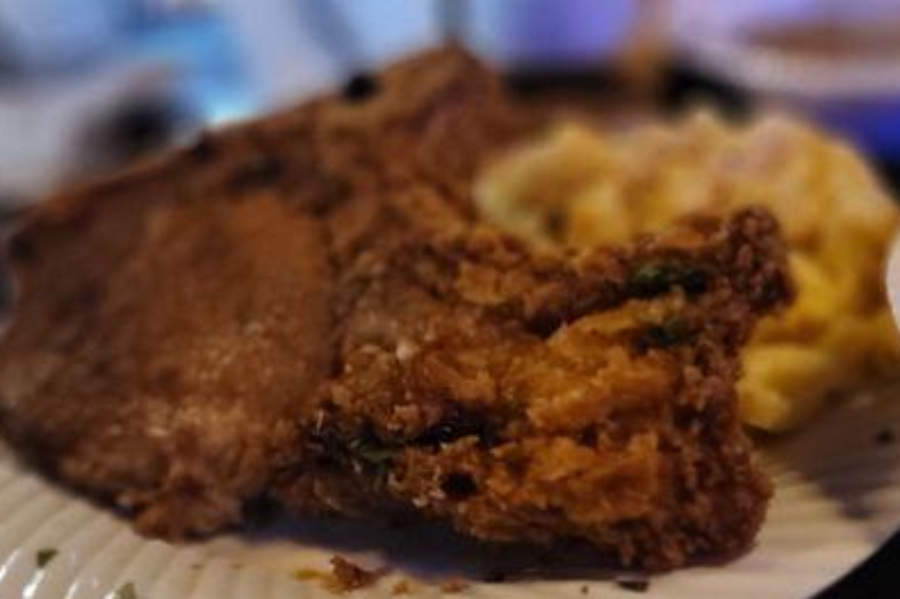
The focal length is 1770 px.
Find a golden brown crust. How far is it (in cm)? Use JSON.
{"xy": [383, 338], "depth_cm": 36.2}
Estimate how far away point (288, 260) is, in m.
0.40
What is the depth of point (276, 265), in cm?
39.8
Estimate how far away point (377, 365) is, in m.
0.35
